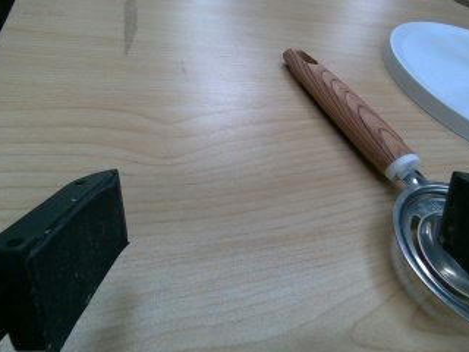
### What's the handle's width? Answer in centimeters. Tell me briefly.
Around 2.0 centimetres across.

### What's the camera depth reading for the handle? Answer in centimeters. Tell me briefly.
Depth: 16.8 centimetres.

